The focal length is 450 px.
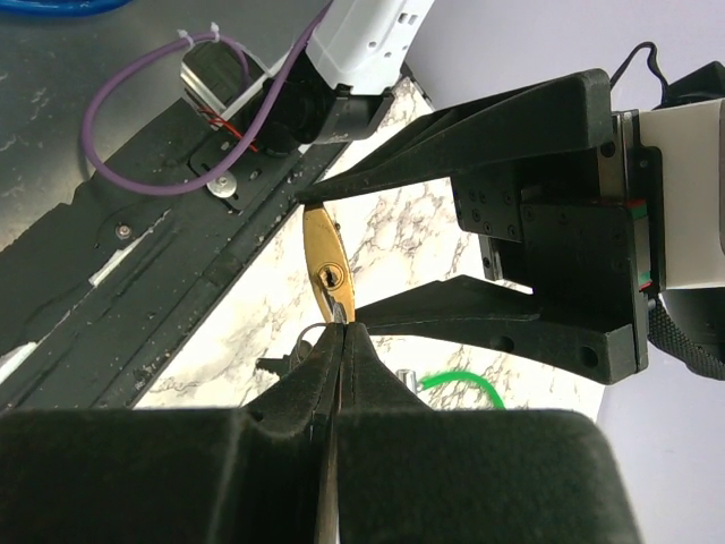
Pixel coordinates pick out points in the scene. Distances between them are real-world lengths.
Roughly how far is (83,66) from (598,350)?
1.428 ft

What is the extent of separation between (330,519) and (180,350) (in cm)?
36.3

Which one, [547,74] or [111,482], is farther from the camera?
[547,74]

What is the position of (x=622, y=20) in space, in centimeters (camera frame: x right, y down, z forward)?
(28.8, -28.4, 49.3)

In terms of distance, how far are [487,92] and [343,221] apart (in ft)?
1.01

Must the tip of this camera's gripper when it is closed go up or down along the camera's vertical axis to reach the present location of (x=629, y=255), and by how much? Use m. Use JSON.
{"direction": "up", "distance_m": 0.026}

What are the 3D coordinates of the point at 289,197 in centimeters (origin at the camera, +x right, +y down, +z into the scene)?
(-8.3, -8.4, 48.8)

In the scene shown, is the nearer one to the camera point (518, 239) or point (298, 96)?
point (518, 239)

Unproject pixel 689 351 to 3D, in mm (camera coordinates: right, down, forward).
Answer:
(142, 34, 192)

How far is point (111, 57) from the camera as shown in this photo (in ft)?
1.26

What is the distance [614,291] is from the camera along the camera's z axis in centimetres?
15.1

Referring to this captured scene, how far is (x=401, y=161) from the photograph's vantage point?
16.8cm

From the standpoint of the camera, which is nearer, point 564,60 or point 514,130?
point 514,130

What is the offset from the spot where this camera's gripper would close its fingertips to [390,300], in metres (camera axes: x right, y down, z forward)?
(0.018, -0.007, 0.066)

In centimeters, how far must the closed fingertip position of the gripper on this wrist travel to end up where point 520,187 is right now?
9.5

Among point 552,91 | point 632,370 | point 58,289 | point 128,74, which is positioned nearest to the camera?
point 552,91

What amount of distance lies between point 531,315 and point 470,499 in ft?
0.49

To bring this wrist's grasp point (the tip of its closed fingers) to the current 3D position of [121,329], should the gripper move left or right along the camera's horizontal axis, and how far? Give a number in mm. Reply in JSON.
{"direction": "left", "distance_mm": 199}

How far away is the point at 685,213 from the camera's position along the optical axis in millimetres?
137

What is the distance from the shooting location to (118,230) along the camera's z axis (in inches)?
14.62

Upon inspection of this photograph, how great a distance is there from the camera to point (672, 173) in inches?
5.36

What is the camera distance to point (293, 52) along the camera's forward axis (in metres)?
0.35

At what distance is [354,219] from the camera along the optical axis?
53.5cm

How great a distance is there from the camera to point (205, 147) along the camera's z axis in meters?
0.42

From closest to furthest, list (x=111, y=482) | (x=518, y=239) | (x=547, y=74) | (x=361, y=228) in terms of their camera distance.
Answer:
1. (x=111, y=482)
2. (x=518, y=239)
3. (x=361, y=228)
4. (x=547, y=74)

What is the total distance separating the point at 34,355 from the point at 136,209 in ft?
0.45

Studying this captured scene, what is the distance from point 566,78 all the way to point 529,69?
1.737 feet
